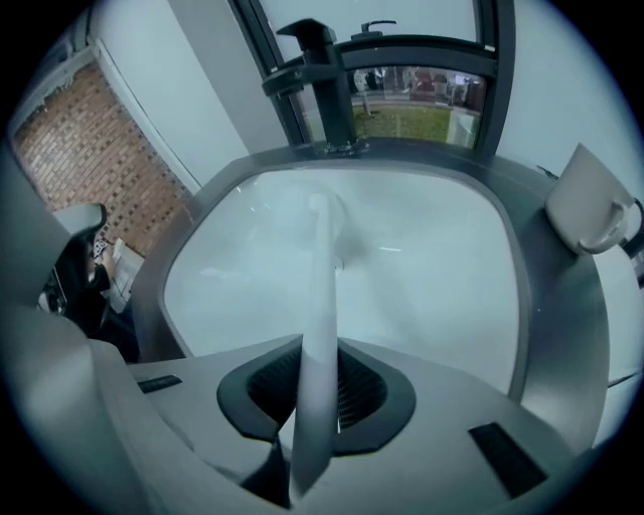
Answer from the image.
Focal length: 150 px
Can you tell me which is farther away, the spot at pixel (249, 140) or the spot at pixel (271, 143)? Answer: the spot at pixel (271, 143)
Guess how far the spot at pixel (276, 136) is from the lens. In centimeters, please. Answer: around 80.9 cm
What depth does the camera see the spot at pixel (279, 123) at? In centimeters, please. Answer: around 78.1 cm
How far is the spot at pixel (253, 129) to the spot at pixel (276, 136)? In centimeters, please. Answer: around 18.0 cm
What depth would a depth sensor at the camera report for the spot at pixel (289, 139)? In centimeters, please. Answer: around 88.5 cm
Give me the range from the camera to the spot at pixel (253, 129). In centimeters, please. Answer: around 66.9 cm
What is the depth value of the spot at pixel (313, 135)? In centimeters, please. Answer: around 88.4 cm
